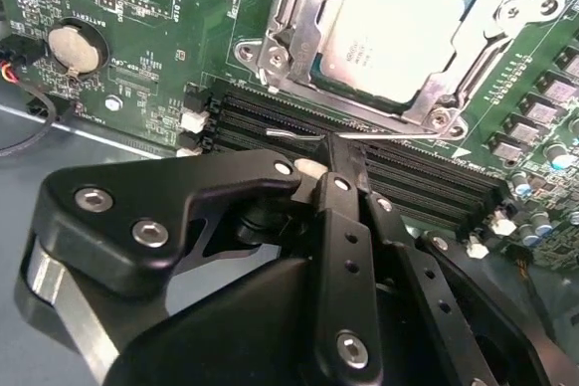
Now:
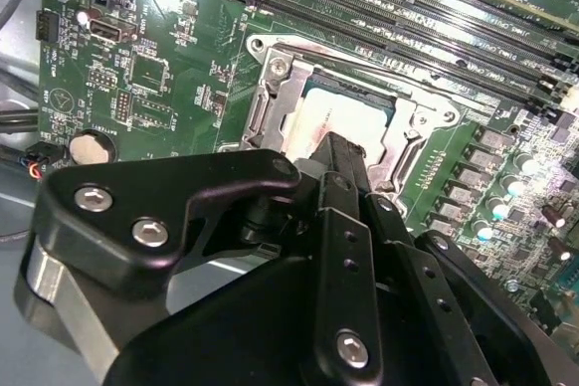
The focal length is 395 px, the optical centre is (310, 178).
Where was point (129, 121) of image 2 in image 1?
[119, 8]
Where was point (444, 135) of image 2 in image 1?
[535, 34]
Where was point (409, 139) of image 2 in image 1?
[489, 39]
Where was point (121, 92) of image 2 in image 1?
out of view
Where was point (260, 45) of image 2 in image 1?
out of view
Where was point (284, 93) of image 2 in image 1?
out of view
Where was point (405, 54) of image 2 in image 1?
out of view
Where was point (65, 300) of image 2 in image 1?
on the gripper
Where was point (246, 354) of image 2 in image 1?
on the gripper
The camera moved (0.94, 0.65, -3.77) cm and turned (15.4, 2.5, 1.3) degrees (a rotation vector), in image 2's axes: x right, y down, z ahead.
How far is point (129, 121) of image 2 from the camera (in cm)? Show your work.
Same point in image 1: (119, 8)
Lens distortion: small
With the camera's turn undone = (119, 8) rotated by (-15.4, -2.5, -1.3) degrees = (110, 125)
Shift in x = 110 - 129 = -19 px
Pixels from centre = 110 - 310 = -200 px
Depth = (focal length × move right - pixels from centre × move ahead) / shift = (395 × 0.94 - (-200) × (-3.77)) / (-19) = (371.3 - 754) / (-19) = -382.7 / (-19) = 20.1 cm
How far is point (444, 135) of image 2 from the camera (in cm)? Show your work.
Same point in image 1: (535, 34)
Lens distortion: small
With the camera's turn undone = (535, 34) rotated by (-15.4, -2.5, -1.3) degrees = (499, 143)
Shift in x = 499 - 444 = 55 px
Pixels from centre = 499 - 310 = 189 px
Depth = (focal length × move right - pixels from centre × move ahead) / shift = (395 × 0.94 - 189 × (-3.77)) / 55 = (371.3 - (-712.53)) / 55 = 1083.83 / 55 = 19.7 cm
